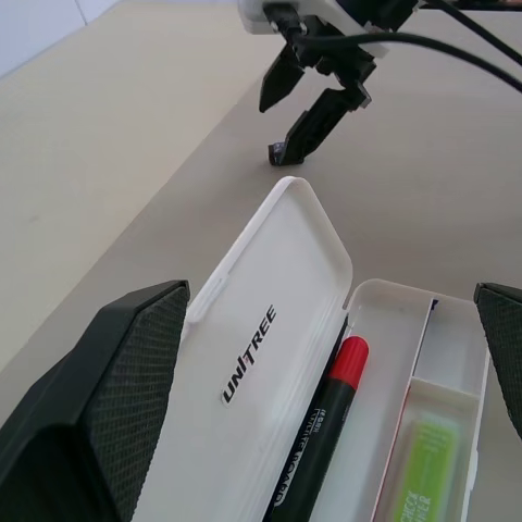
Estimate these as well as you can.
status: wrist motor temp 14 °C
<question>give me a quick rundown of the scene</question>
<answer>A white plastic case with UNITREE printed on it sits between two black gripper fingers on a pale surface. There's a black marker with a red cap in it, plus a green item in one of the compartments. Another black robot gripper with cables hangs in the background.</answer>
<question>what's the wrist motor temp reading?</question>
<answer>The wrist motor temp is 14 °C.</answer>
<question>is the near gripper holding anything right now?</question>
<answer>No, nothing between the fingers</answer>
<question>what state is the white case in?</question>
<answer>Open</answer>
